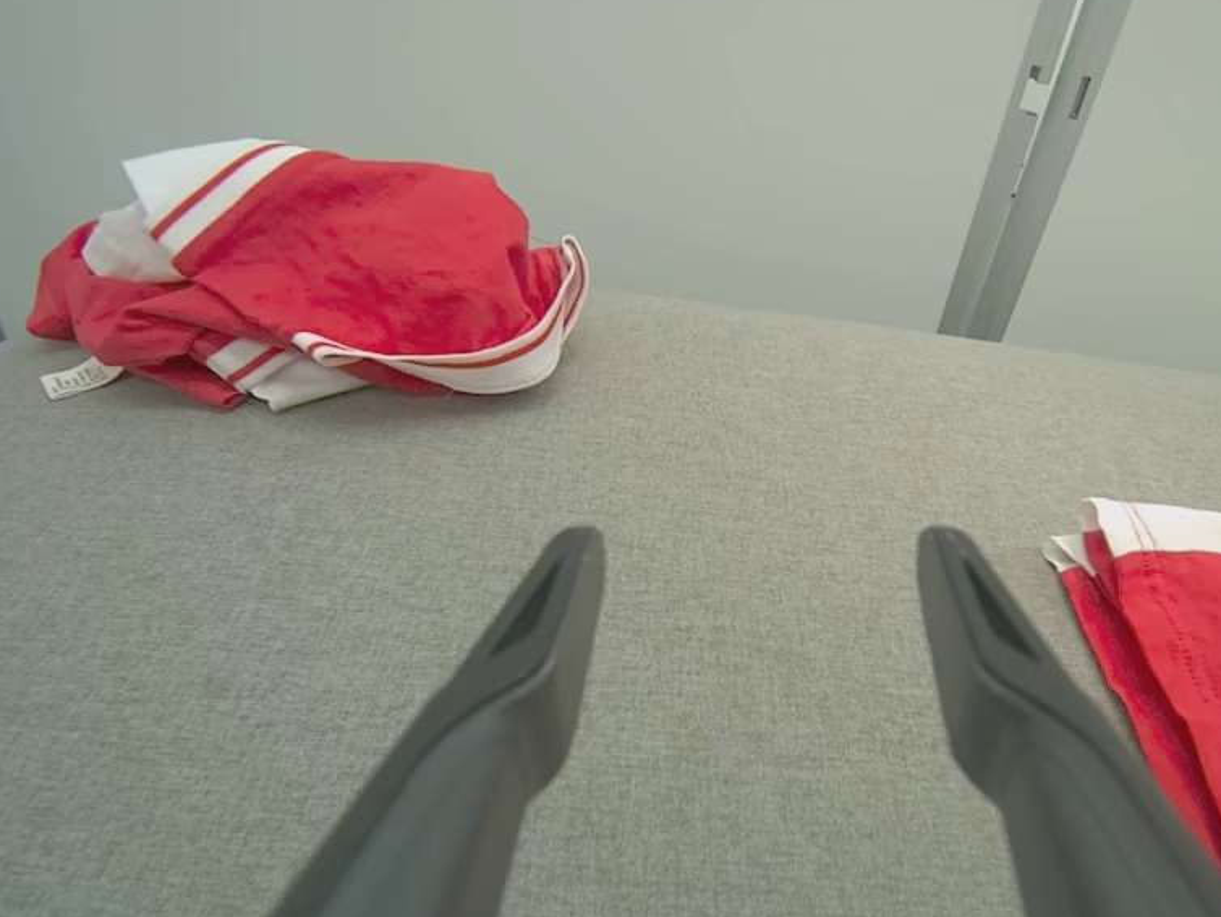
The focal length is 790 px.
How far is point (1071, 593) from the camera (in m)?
0.28
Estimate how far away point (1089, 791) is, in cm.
6.8
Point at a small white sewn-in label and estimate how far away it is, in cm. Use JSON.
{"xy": [81, 378], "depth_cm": 32.7}
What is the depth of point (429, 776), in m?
0.07
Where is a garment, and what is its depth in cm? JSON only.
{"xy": [305, 272], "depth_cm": 31.1}
